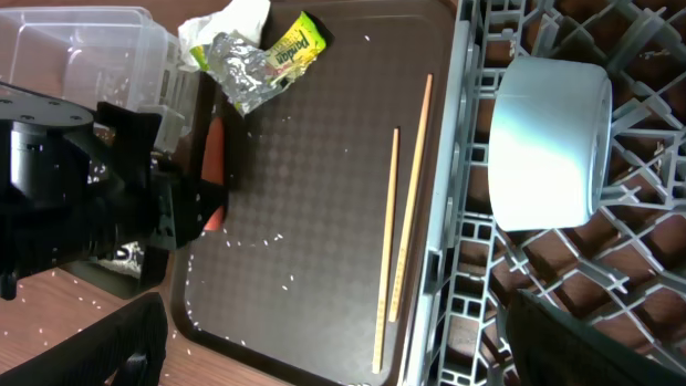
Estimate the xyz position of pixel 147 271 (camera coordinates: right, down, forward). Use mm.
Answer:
(-243, 98, 443)

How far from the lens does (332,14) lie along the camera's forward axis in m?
0.388

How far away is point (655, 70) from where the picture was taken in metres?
0.277

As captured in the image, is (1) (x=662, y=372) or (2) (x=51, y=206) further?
(2) (x=51, y=206)

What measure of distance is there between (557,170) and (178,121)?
40.2 cm

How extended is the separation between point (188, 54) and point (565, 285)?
0.442 meters

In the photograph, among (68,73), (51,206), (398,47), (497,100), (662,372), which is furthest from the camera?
(68,73)

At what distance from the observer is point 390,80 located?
1.182ft

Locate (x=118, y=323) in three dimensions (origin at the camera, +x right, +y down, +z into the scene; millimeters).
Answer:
(-45, 26, 71)

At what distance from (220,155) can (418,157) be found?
237 mm

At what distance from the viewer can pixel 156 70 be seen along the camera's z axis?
388mm

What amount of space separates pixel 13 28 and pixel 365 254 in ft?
1.940

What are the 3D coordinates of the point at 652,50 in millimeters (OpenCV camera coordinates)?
(241, -111, 278)

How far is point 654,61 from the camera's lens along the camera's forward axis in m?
0.277

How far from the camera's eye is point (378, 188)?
0.360 metres

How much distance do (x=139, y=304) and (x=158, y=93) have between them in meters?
0.382

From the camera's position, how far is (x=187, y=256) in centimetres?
45.2

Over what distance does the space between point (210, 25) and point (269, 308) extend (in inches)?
12.75

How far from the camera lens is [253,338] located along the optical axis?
0.411m

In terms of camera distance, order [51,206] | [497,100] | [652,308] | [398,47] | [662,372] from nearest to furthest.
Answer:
[662,372]
[497,100]
[51,206]
[652,308]
[398,47]

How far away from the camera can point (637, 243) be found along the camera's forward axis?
26.6 cm

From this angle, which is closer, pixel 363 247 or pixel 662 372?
pixel 662 372

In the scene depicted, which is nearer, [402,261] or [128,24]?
[402,261]
